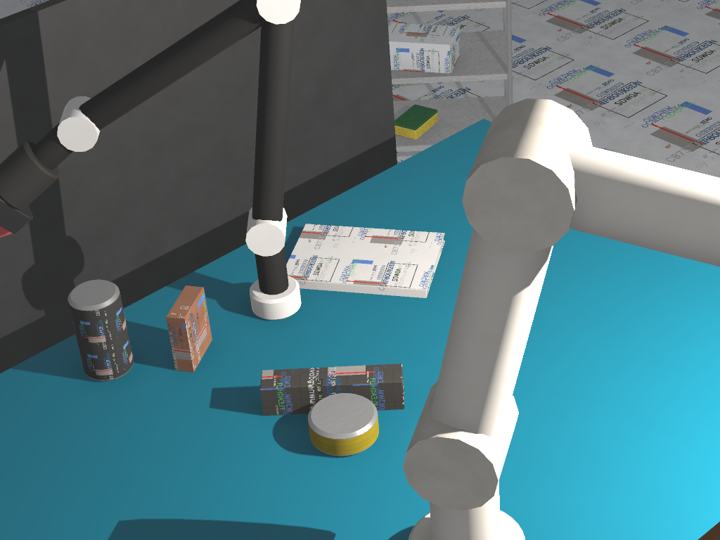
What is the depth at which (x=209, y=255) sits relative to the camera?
2.472 metres

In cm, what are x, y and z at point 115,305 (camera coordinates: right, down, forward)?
(-31.2, 4.5, 187.9)

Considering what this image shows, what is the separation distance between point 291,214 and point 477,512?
1.125 meters

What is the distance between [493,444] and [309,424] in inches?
14.63

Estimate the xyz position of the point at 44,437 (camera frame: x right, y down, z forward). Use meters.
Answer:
(-0.395, 0.210, 1.845)

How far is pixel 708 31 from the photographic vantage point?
162.15 inches

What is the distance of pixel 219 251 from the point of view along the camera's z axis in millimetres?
2482

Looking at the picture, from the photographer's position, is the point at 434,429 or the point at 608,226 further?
the point at 434,429

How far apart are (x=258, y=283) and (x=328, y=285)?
0.100 metres

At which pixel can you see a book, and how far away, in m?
(365, 260), 2.094 m

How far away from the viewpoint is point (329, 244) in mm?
2136

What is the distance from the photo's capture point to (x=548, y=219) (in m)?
1.269

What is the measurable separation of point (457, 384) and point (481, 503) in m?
0.138

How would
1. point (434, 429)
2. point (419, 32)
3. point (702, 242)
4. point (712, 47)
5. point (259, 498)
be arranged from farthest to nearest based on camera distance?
1. point (712, 47)
2. point (419, 32)
3. point (259, 498)
4. point (434, 429)
5. point (702, 242)

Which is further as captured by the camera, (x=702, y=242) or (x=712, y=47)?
(x=712, y=47)

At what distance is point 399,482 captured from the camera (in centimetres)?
173.1

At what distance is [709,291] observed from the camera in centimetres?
199.8

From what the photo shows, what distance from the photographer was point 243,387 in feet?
6.230

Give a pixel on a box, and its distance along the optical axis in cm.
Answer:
[329, 382], 182.4 cm
